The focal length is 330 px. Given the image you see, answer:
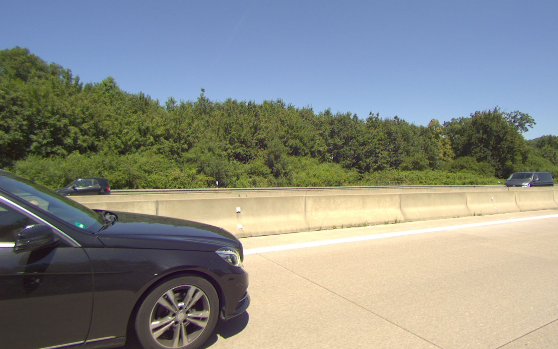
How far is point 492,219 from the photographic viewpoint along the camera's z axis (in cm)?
1026

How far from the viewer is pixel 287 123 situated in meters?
46.1

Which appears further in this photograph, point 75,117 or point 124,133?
point 124,133

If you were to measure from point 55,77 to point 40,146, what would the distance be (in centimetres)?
1687

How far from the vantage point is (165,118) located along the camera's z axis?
36.3 meters

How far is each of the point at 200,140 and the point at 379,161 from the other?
4394 cm

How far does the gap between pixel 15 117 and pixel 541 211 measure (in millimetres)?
34798

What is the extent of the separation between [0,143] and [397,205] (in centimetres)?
2999

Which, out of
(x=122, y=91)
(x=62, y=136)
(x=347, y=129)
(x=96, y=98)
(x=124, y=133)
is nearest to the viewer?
(x=62, y=136)

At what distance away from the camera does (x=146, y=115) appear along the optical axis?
36597mm

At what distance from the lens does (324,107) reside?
68.3 m

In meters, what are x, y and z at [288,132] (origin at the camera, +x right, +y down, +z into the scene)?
(1.31, -5.52, 44.81)

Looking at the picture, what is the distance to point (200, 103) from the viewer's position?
51.9 metres

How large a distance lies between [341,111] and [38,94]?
51998mm

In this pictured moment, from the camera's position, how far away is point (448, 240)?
23.0ft

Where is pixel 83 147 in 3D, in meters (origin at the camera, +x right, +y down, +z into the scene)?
(-17.65, -2.40, 29.68)

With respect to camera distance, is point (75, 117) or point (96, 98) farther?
point (96, 98)

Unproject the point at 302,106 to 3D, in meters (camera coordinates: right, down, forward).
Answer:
(4.49, -12.31, 62.11)

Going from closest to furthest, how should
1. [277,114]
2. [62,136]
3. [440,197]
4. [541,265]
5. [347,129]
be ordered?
1. [541,265]
2. [440,197]
3. [62,136]
4. [277,114]
5. [347,129]

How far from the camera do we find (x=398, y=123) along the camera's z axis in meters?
76.8

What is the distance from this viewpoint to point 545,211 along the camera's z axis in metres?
12.6

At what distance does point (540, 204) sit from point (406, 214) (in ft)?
29.3

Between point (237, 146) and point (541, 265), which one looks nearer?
point (541, 265)
